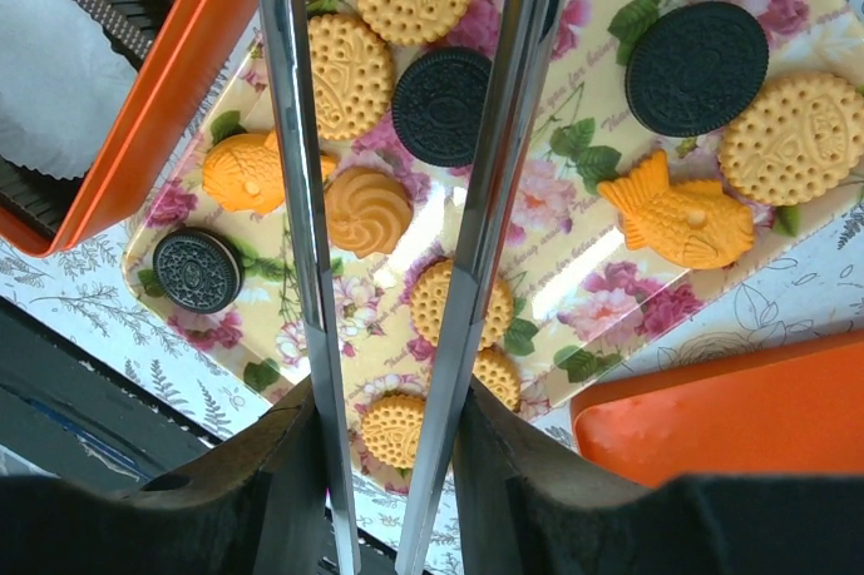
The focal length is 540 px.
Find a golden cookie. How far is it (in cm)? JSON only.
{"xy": [796, 138], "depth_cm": 19.9}
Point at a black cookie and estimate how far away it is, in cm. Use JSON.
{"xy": [700, 53], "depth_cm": 19.1}
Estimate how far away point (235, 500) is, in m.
0.059
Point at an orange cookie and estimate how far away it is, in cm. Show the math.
Position in the image: (686, 219)
Opposite edges: (614, 182), (741, 252)
Apparent size = sqrt((741 - 614)**2 + (252 - 182)**2) = 145 px
True size ~ 5.7 cm
Distance from the camera = focal length * true size / apparent size = 540 * 5.7 / 145 = 21.2 cm
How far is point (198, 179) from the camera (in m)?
0.261
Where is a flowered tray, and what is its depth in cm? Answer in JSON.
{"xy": [605, 295], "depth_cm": 25.3}
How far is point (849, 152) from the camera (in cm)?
19.8
